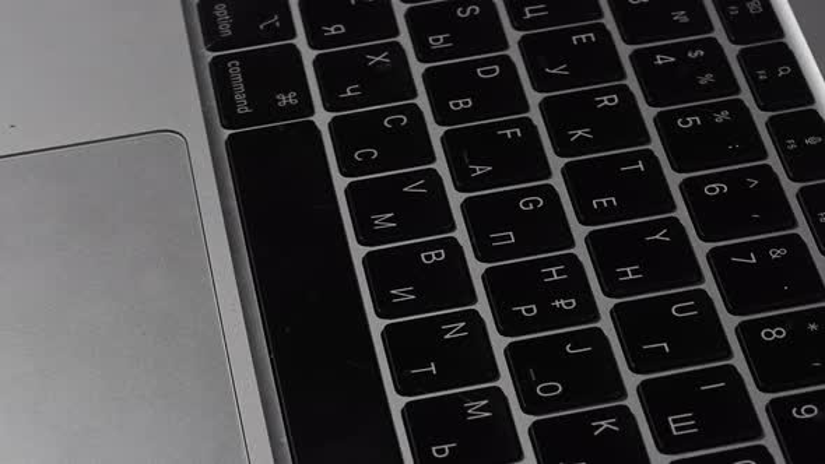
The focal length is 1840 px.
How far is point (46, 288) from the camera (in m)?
0.285
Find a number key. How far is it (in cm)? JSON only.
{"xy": [737, 203], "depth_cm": 28.7}
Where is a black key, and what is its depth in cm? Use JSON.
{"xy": [564, 372], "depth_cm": 27.5}
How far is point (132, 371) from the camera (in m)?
0.279
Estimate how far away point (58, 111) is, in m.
0.298
